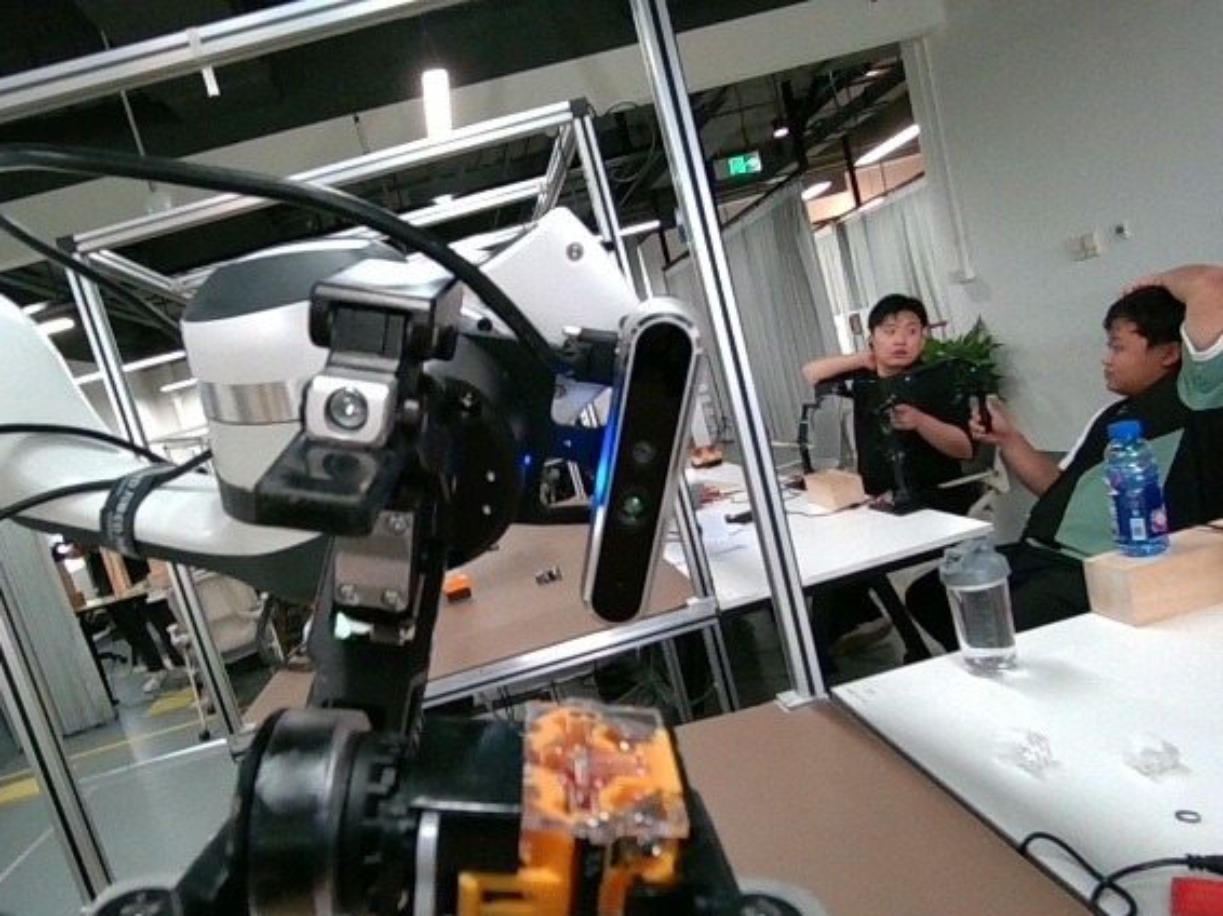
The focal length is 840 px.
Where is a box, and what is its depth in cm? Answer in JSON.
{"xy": [1139, 593], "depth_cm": 127.3}
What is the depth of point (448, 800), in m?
0.116
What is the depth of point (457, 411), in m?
0.266
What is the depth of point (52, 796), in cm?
126.8
